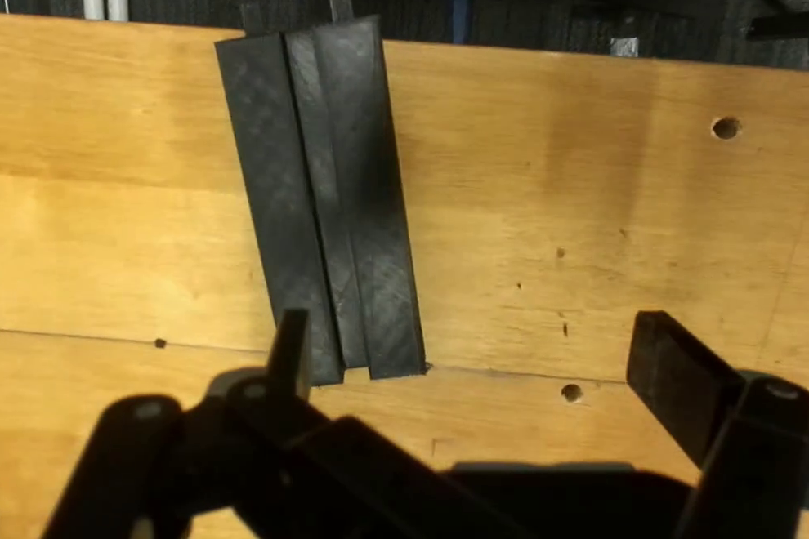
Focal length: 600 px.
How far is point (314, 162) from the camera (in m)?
0.248
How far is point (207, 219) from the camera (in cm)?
27.2
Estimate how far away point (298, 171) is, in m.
0.247
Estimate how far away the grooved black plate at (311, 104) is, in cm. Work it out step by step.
Actual size ≈ 14.7 cm
Opposite edges: (298, 32), (358, 366)
Size in the image = sqrt((358 - 298)^2 + (366 - 32)^2) = 339 px
Distance from the camera = focal length * actual size / size in the image = 600 * 14.7 / 339 = 26.0 cm
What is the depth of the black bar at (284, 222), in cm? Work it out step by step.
Actual size ≈ 15.3 cm
Opposite edges: (248, 37), (317, 384)
Size in the image = sqrt((317 - 248)^2 + (384 - 37)^2) = 354 px
Distance from the camera = focal length * actual size / size in the image = 600 * 15.3 / 354 = 25.9 cm
